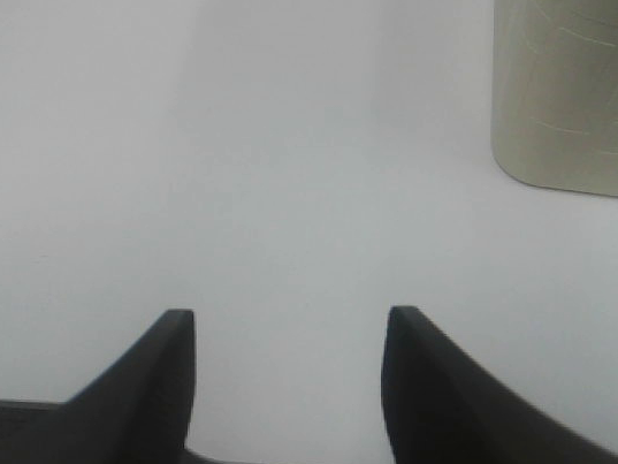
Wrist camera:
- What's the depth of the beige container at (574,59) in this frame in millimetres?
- The beige container at (574,59) sits about 284 mm away.
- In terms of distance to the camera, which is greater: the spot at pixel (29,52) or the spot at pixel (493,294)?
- That would be the spot at pixel (29,52).
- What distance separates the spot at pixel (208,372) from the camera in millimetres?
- It's roughly 329 mm from the lens.
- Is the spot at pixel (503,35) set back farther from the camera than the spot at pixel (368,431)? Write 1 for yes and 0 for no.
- 1
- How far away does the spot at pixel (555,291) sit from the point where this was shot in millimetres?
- Its depth is about 349 mm.
